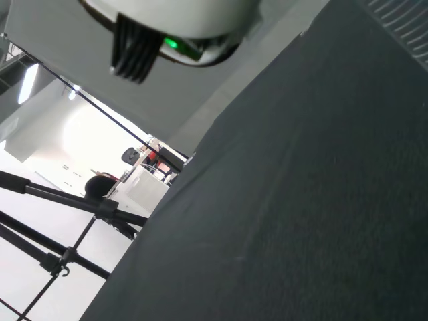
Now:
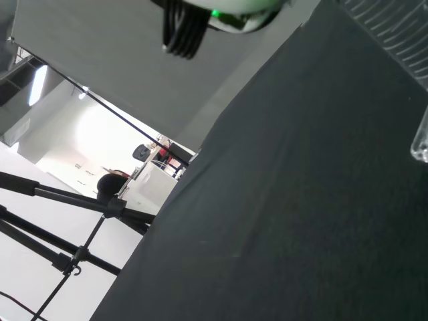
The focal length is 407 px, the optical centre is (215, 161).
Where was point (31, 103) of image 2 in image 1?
[20, 102]
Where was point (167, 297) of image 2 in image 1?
[165, 299]
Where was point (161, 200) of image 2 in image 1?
[151, 204]
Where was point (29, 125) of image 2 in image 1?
[17, 123]
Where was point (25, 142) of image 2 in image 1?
[13, 141]
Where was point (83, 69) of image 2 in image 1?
[76, 68]
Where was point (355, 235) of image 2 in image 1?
[372, 238]
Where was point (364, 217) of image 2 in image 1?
[381, 219]
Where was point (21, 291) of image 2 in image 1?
[4, 291]
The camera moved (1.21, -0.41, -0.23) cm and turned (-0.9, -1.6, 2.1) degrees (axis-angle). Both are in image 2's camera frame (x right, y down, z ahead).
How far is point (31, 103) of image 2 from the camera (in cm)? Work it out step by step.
Match in image 1: (20, 102)
Lens distortion: small
With the camera's turn undone = (20, 102) rotated by (0.9, 1.6, -2.1) degrees = (31, 103)
Shift in x = 31 - 31 = 0 px, too small to triangulate
Estimated depth ≈ 580.4 cm
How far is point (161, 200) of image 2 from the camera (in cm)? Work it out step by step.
Match in image 1: (151, 204)
Lens distortion: small
With the camera's turn undone = (151, 204) rotated by (0.9, 1.6, -2.1) degrees = (164, 199)
Shift in x = 164 - 161 = 3 px, too small to triangulate
Estimated depth ≈ 255.7 cm
